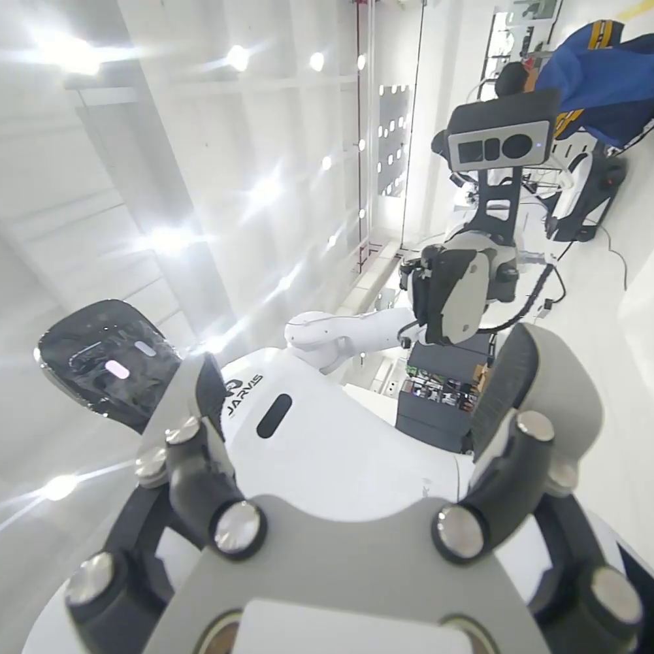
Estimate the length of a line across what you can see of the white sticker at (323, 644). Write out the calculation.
Physical span ≈ 3.5 cm
Edges: (234, 644), (470, 644)
Span in pixels = 470 - 234 = 236 px
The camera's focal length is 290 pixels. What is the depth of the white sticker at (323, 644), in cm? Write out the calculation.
Depth = focal length · physical span / span in pixels = 290 · 3.5 / 236 = 4.3 cm
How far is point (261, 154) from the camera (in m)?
4.691
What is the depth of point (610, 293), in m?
2.012
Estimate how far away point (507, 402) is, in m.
0.079
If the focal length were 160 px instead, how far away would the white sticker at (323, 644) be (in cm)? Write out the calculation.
Depth = focal length · physical span / span in pixels = 160 · 3.5 / 236 = 2.4 cm
